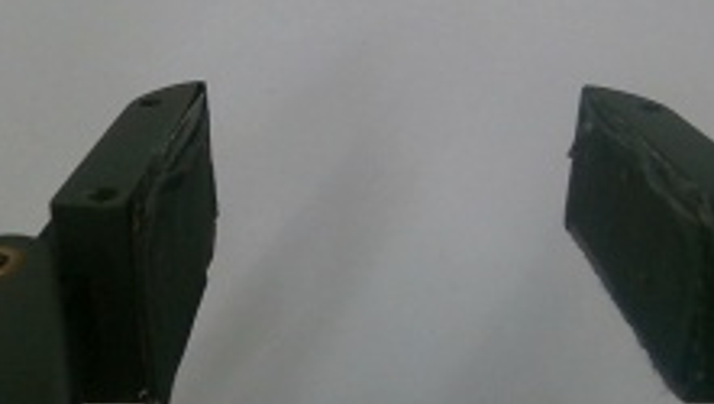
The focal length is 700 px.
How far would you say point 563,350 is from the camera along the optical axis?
16.3 centimetres

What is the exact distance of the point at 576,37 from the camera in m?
0.18

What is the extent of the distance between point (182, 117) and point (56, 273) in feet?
0.09

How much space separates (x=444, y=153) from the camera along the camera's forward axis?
170mm

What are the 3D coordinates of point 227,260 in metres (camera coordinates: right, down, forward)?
(-0.029, 0.013, 0.157)

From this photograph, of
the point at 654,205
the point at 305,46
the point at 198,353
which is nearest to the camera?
the point at 654,205

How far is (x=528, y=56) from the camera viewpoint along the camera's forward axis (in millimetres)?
180

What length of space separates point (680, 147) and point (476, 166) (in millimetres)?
82

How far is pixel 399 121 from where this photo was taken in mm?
171

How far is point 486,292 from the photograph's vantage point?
6.45 inches

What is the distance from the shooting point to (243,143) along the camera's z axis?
0.16 m

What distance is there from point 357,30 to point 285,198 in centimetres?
4.7

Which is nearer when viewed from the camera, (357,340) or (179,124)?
(179,124)

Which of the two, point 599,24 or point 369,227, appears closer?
point 369,227

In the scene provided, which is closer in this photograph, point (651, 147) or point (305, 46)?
point (651, 147)

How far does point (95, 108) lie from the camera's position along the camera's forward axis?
16.0 centimetres

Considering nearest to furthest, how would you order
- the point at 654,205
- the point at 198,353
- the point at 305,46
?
the point at 654,205, the point at 198,353, the point at 305,46

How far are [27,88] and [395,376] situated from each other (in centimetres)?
10.6

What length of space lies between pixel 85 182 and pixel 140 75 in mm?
93

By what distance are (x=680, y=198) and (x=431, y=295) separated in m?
0.08

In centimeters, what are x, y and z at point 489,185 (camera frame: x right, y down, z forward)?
(3.2, -0.4, 17.0)

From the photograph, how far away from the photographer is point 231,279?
0.512 feet

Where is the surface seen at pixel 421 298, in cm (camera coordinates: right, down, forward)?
(1.5, 2.2, 16.1)
